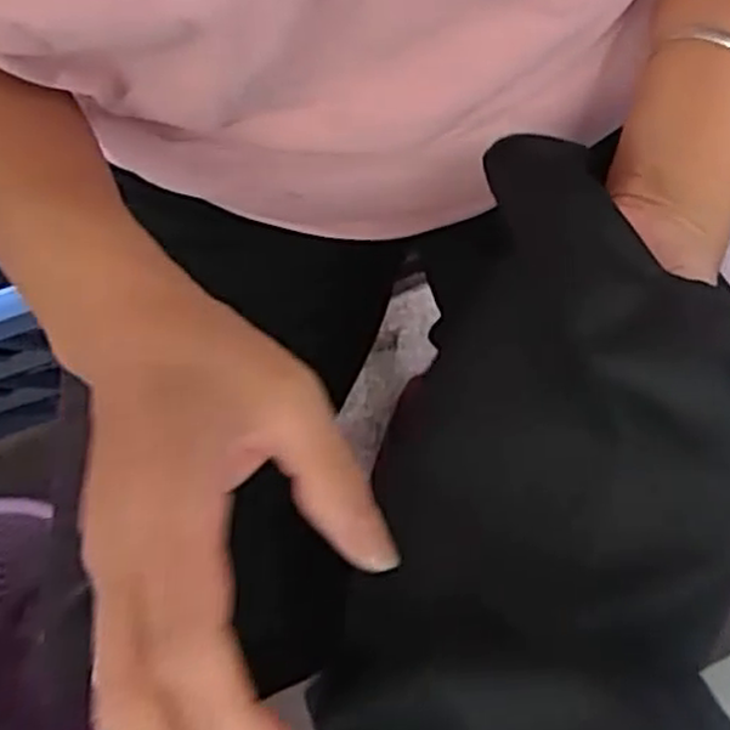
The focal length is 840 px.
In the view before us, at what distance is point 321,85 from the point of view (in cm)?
33.1

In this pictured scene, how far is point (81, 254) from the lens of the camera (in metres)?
0.33

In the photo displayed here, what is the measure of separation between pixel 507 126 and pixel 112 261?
17.8cm

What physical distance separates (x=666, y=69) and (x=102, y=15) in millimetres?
216

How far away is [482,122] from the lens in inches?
14.57

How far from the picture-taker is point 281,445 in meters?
0.28

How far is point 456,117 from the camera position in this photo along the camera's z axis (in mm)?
366

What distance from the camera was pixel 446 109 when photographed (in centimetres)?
35.8

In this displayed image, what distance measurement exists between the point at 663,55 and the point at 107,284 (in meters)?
0.24

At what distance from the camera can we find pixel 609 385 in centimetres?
28.3

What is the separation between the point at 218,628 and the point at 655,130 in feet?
0.78

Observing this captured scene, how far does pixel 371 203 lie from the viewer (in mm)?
439

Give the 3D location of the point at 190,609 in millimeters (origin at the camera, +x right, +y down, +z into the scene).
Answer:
(-42, 60, 250)

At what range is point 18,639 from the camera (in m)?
1.19

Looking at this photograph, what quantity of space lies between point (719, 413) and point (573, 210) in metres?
0.09

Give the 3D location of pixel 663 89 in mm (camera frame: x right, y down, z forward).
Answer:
(126, -117, 327)

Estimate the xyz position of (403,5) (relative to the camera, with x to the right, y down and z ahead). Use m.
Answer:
(0.013, -0.125, 0.278)
